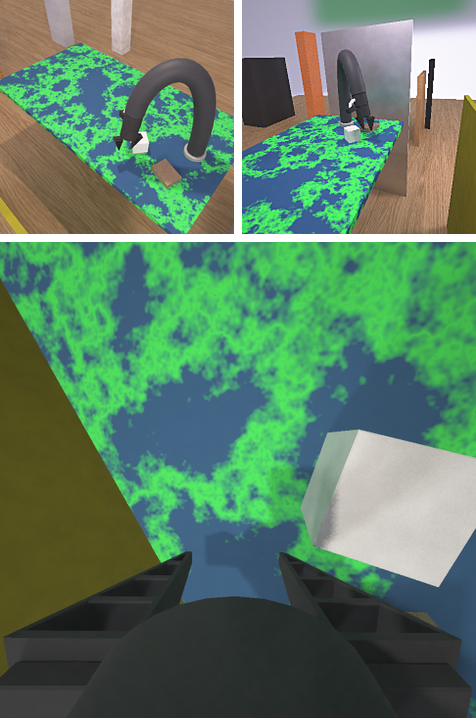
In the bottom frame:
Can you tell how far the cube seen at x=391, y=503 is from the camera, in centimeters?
9.3 cm.
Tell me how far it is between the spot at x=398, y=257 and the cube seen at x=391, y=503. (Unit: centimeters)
15.2 cm.
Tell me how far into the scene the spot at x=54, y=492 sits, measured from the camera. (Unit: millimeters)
426 mm.
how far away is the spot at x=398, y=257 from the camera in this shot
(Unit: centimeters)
12.1 cm.
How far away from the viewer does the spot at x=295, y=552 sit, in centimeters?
17.3 cm.
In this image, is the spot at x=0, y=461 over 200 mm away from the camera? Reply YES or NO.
YES.
